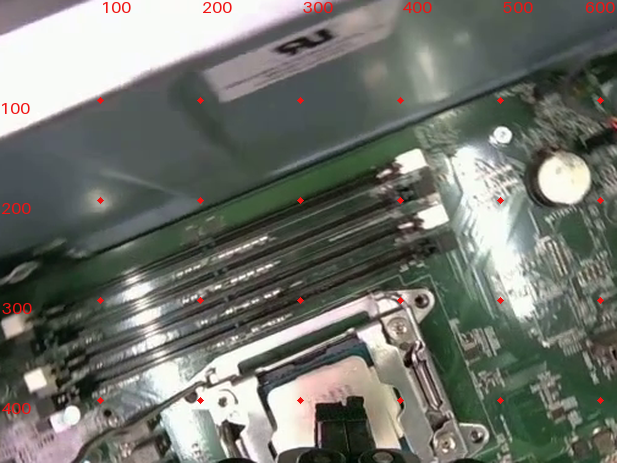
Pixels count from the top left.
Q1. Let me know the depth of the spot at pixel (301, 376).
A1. 17.5cm.

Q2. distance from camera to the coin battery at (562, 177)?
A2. 17.8cm.

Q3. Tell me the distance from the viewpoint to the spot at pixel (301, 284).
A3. 18.2cm.

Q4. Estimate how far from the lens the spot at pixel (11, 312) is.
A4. 18.3cm.

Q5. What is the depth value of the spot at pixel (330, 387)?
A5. 17.5cm.

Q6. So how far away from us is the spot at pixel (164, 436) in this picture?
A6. 18.3cm.

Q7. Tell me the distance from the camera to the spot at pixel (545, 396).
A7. 18.3cm.

